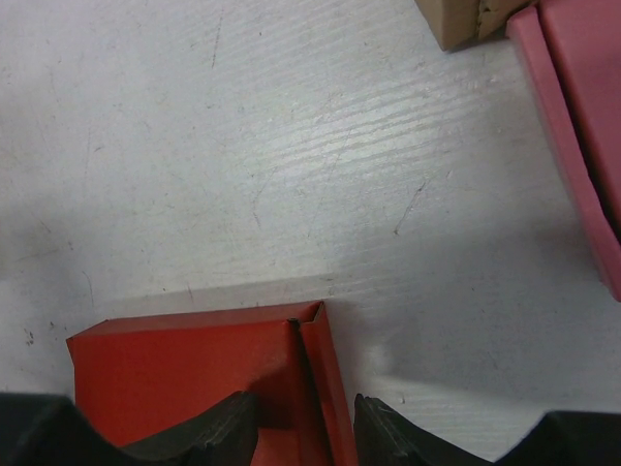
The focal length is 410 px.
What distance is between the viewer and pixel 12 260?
22.5 cm

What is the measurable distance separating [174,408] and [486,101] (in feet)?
0.513

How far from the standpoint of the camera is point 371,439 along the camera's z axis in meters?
0.103

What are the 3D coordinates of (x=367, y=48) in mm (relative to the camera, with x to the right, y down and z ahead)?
(18, -60, 132)

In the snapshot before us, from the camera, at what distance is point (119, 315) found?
0.204m

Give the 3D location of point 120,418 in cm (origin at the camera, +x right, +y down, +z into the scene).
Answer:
(-8.1, 7.9, 17.0)

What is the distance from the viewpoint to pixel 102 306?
20.7 centimetres

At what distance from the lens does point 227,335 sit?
5.77 inches

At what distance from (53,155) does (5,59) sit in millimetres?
50

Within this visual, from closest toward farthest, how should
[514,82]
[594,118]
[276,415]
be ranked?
[594,118] → [514,82] → [276,415]

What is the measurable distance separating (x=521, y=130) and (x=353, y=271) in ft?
0.236

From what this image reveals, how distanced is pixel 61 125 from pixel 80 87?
0.022 meters

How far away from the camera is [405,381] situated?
0.155 m

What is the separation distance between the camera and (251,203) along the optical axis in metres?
0.161

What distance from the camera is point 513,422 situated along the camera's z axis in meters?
0.144

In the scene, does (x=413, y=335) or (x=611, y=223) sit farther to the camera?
(x=413, y=335)

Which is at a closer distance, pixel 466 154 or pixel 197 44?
pixel 466 154

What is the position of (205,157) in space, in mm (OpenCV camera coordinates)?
(-43, -30, 164)

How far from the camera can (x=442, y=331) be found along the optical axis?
145 millimetres

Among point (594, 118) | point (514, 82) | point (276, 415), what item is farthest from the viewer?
point (276, 415)

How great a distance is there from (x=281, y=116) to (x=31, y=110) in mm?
134

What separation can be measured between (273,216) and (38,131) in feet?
0.428

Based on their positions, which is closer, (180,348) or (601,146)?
(601,146)
